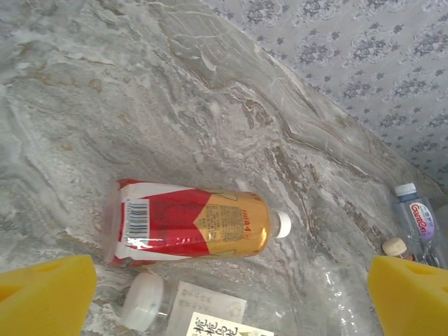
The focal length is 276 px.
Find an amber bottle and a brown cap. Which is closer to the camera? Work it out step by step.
Amber bottle: pixel (192, 227), depth ≈ 21.4 cm
Brown cap: pixel (395, 246), depth ≈ 42.8 cm
Depths: 21.4 < 42.8
Closer: amber bottle
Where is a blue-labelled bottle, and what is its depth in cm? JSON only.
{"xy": [416, 218], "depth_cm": 46.6}
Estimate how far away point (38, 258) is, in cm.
20.9
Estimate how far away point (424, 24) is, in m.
0.390
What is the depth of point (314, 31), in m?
0.432
